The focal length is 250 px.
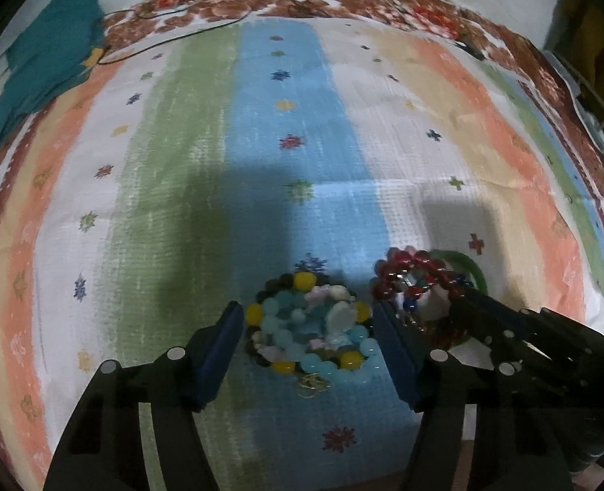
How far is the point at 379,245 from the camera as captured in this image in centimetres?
16.9

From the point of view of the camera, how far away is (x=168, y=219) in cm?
16.8

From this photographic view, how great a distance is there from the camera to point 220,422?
0.394ft

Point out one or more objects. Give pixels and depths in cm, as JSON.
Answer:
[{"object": "striped cloth", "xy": [263, 138], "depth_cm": 20.0}]

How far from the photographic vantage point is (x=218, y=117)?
0.208 metres

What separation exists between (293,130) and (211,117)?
0.277ft

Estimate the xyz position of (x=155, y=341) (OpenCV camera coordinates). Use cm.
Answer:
(-9.7, 6.3, 13.5)

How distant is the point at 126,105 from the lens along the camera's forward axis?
21.5 cm

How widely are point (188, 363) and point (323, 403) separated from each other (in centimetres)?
9.8

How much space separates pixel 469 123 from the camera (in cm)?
23.7

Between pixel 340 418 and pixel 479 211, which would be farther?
pixel 479 211

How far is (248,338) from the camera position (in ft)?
0.473

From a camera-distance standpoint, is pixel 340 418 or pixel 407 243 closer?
pixel 340 418

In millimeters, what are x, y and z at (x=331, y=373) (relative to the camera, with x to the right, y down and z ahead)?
(16, 74, 130)

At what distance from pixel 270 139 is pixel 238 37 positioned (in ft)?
0.849

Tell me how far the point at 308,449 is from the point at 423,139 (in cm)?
27.8

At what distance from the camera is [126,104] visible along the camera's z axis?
21.5 cm

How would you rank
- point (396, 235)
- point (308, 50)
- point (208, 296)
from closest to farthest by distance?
1. point (208, 296)
2. point (396, 235)
3. point (308, 50)
